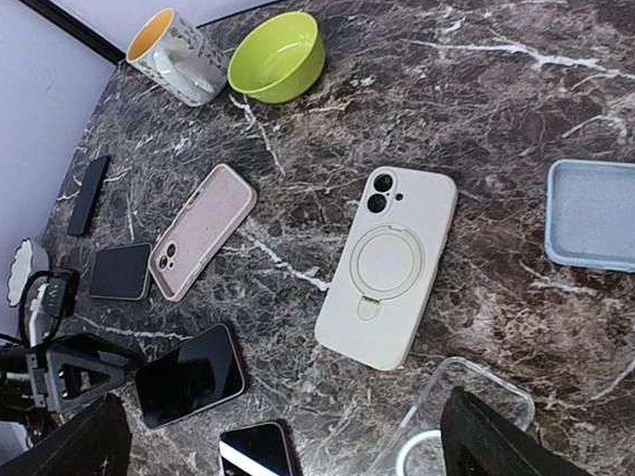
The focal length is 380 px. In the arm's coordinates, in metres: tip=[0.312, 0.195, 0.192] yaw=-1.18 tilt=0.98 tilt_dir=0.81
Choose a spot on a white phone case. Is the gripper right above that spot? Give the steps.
White phone case: at (380, 287)
Going straight down, the gripper lands at: (422, 391)
Gap right in the picture ≈ -0.023 m
Gap up in the picture ≈ 0.078 m
Picture right, in the arm's axes = (cos(yaw), sin(yaw)) = (cos(-1.18), sin(-1.18)) = (0.381, -0.925)
Picture up, in the arm's axes = (-sin(yaw), cos(yaw)) = (0.925, 0.381)
Move = gap right × picture right + gap up × picture up = -0.023 × (0.381, -0.925) + 0.078 × (0.925, 0.381) = (0.063, 0.051) m
New position = tip + move = (0.312, 0.195) + (0.063, 0.051) = (0.375, 0.246) m
Length of the move = √(0.063² + 0.051²) = 0.081 m
Lined up (within 0.02 m)? 0.081 ≥ 0.02, so no
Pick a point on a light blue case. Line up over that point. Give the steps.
Light blue case: at (597, 229)
Going straight down, the gripper lands at: (422, 391)
Gap right in the picture ≈ 0.141 m
Gap up in the picture ≈ 0.088 m
Picture right, in the arm's axes = (cos(yaw), sin(yaw)) = (cos(-1.18), sin(-1.18)) = (0.381, -0.925)
Picture up, in the arm's axes = (-sin(yaw), cos(yaw)) = (0.925, 0.381)
Move = gap right × picture right + gap up × picture up = 0.141 × (0.381, -0.925) + 0.088 × (0.925, 0.381) = (0.135, -0.097) m
New position = tip + move = (0.312, 0.195) + (0.135, -0.097) = (0.447, 0.098) m
Length of the move = √(0.135² + (-0.097)²) = 0.166 m
Lined up to begin with (within 0.02 m)? 0.166 ≥ 0.02, so no
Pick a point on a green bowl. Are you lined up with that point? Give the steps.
Green bowl: at (279, 60)
Going straight down, the gripper lands at: (422, 391)
Gap right in the picture ≈ -0.107 m
Gap up in the picture ≈ 0.354 m
Picture right, in the arm's axes = (cos(yaw), sin(yaw)) = (cos(-1.18), sin(-1.18)) = (0.381, -0.925)
Picture up, in the arm's axes = (-sin(yaw), cos(yaw)) = (0.925, 0.381)
Move = gap right × picture right + gap up × picture up = -0.107 × (0.381, -0.925) + 0.354 × (0.925, 0.381) = (0.287, 0.234) m
New position = tip + move = (0.312, 0.195) + (0.287, 0.234) = (0.599, 0.429) m
Length of the move = √(0.287² + 0.234²) = 0.370 m
Lined up (within 0.02 m)? 0.370 ≥ 0.02, so no
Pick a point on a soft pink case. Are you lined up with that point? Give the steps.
Soft pink case: at (222, 201)
Going straight down, the gripper lands at: (422, 391)
Gap right in the picture ≈ -0.187 m
Gap up in the picture ≈ 0.196 m
Picture right, in the arm's axes = (cos(yaw), sin(yaw)) = (cos(-1.18), sin(-1.18)) = (0.381, -0.925)
Picture up, in the arm's axes = (-sin(yaw), cos(yaw)) = (0.925, 0.381)
Move = gap right × picture right + gap up × picture up = -0.187 × (0.381, -0.925) + 0.196 × (0.925, 0.381) = (0.110, 0.248) m
New position = tip + move = (0.312, 0.195) + (0.110, 0.248) = (0.422, 0.443) m
Length of the move = √(0.110² + 0.248²) = 0.271 m
Lined up (within 0.02 m)? 0.271 ≥ 0.02, so no
